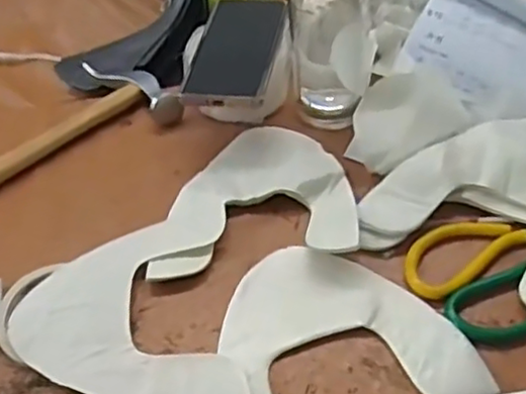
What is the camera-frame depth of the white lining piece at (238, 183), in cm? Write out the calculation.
Edge pixels: (147, 263), (358, 229)
True size across the line of sight ≈ 17.9 cm
Size in pixels = sqrt((358 - 147)^2 + (263 - 229)^2) = 214 px
Focal length ≈ 670 px
Distance from the camera = focal length * true size / size in pixels = 670 * 17.9 / 214 = 56.0 cm
